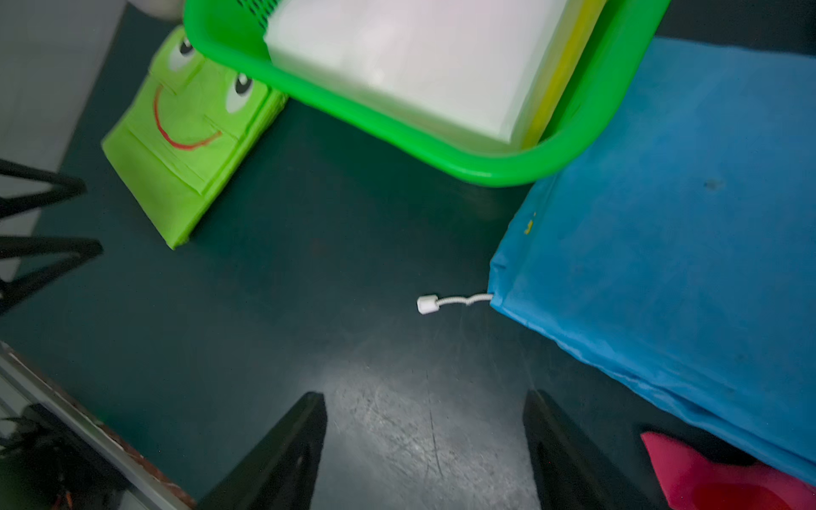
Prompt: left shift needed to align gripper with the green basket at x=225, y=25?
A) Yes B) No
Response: A

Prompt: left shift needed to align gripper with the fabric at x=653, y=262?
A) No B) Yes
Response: A

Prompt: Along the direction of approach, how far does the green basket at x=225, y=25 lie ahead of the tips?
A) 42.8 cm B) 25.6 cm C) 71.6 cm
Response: B

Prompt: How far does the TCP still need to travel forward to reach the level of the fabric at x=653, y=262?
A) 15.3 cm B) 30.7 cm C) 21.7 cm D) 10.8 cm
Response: D

